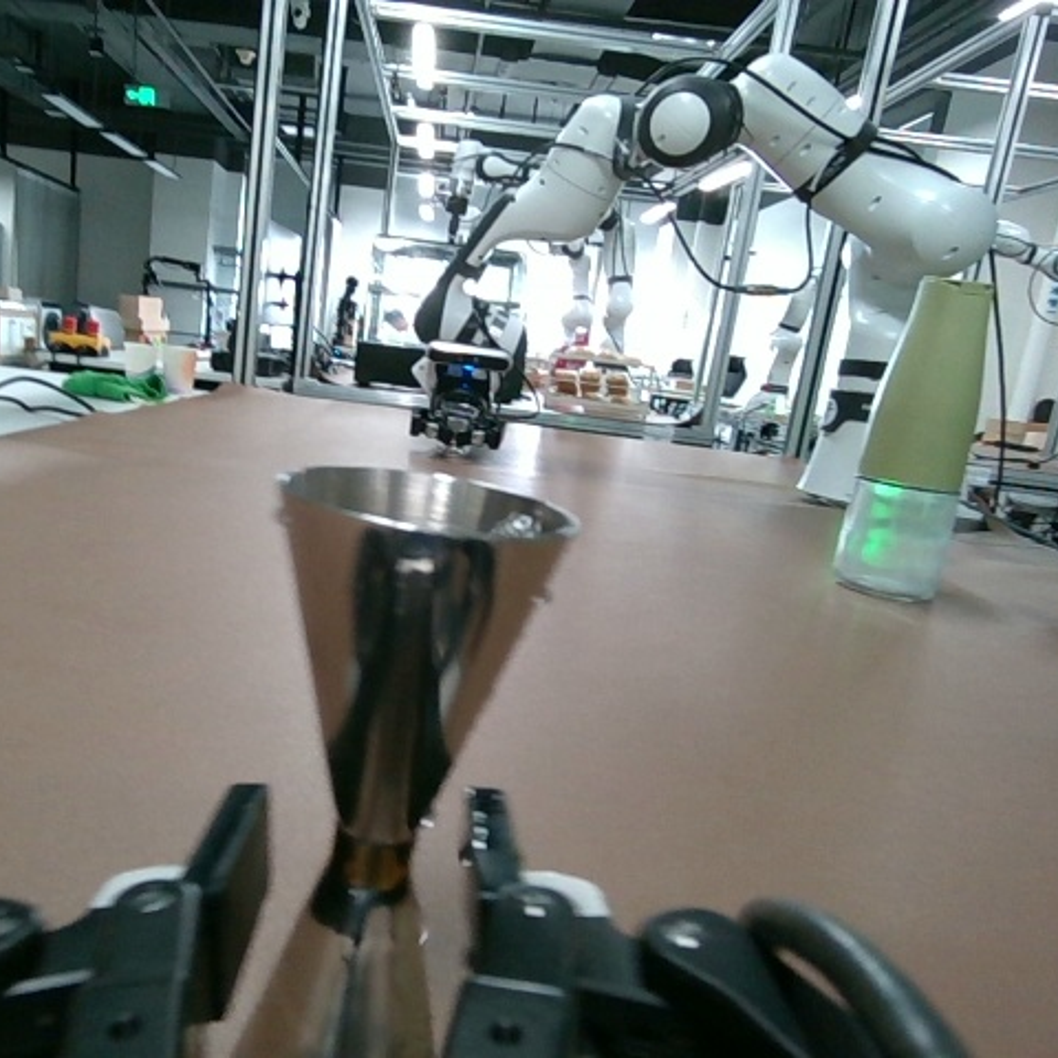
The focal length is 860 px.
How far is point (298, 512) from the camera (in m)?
0.123
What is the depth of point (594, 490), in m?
0.991
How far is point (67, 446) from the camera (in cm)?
85.9
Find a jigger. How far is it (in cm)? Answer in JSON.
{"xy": [419, 567], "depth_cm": 11.6}
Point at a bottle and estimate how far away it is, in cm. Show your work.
Pixel: (900, 519)
Edges: (882, 593), (955, 280)
Apparent span = √((955 - 882)² + (593 - 280)²) = 321 px
Physical span ≈ 23.0 cm
Distance from the camera = focal length × physical span / apparent span = 860 × 23.0 / 321 = 61.6 cm
